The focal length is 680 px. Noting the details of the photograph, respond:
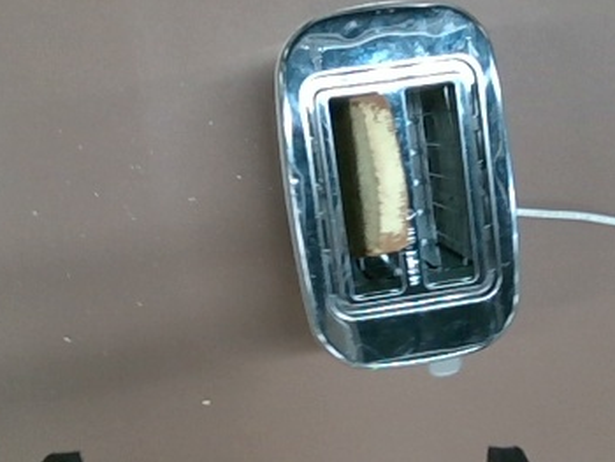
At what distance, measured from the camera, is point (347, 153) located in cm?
46.4

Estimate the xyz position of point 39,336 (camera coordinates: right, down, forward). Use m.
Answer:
(-0.248, 0.097, 0.640)

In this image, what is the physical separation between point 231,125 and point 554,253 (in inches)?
13.10

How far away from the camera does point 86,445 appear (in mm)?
656

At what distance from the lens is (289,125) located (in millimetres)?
450

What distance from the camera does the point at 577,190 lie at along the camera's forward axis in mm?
645

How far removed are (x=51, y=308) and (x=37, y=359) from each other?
0.051 m

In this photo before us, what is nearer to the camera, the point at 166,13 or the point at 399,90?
the point at 399,90

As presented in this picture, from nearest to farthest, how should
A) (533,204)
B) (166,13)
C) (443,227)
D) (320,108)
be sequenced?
1. (320,108)
2. (443,227)
3. (166,13)
4. (533,204)

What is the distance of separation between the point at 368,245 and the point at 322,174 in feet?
0.184

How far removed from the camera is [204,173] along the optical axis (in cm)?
62.6

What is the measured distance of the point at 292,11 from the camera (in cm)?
61.0

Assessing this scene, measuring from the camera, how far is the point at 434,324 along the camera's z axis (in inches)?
18.56

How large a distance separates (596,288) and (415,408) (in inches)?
8.41

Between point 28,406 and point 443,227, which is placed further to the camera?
point 28,406

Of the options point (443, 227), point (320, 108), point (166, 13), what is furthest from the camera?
point (166, 13)

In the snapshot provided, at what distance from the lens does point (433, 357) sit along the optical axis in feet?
1.563

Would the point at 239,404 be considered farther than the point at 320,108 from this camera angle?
Yes

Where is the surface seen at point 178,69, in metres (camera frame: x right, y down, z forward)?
(-0.116, -0.146, 0.613)

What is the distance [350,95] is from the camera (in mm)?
447

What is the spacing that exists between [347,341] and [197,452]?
0.886ft

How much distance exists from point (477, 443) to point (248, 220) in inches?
12.50

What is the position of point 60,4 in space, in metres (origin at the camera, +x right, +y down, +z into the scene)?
(-0.218, -0.200, 0.601)
